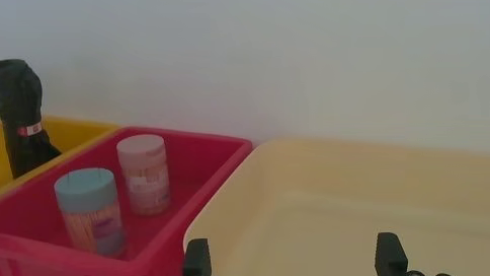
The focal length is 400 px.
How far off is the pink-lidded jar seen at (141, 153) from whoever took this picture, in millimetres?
408
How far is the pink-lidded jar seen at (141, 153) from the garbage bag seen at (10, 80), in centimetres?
15.8
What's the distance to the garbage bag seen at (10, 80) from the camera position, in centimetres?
41.1
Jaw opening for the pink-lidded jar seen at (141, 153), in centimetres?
4.5
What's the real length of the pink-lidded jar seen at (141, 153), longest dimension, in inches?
3.5
